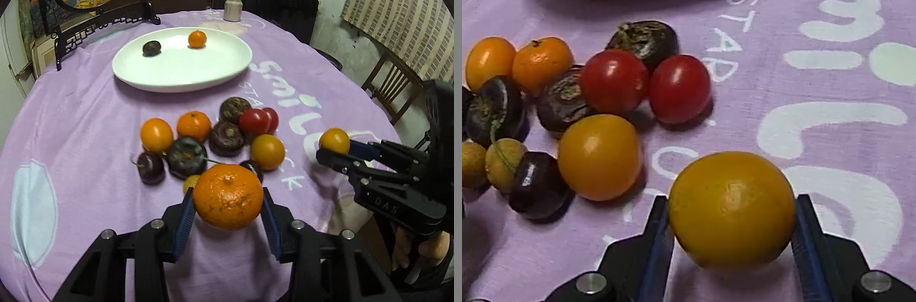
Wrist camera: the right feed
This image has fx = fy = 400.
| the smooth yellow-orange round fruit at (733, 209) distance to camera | 10.0 centimeters. |
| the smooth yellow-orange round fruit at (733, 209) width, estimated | 3.5 centimeters. |
